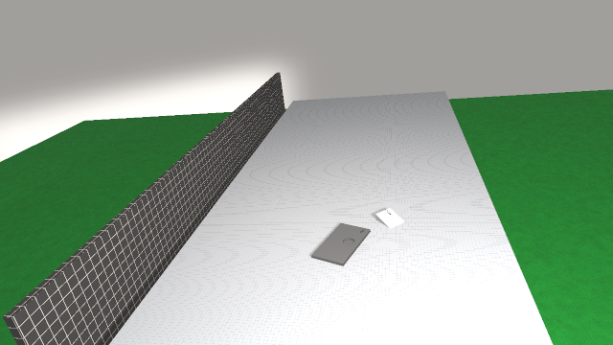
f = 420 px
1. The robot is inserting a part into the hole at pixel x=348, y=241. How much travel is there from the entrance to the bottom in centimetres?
Approx. 0.6 centimeters
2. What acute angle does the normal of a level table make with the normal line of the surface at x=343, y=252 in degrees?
Approx. 1°
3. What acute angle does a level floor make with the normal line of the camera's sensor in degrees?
Approx. 24°
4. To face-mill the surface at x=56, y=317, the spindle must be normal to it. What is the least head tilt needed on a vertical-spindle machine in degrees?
Approx. 90°
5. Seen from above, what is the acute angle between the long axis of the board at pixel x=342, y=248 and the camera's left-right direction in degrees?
Approx. 59°
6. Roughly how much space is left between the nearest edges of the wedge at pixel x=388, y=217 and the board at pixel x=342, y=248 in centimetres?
Approx. 5.1 centimeters
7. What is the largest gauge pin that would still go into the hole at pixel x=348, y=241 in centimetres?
Approx. 3.2 centimeters
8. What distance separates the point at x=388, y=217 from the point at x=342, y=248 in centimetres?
Approx. 19.0 centimeters
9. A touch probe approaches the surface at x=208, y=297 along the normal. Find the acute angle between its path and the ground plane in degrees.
Approx. 90°
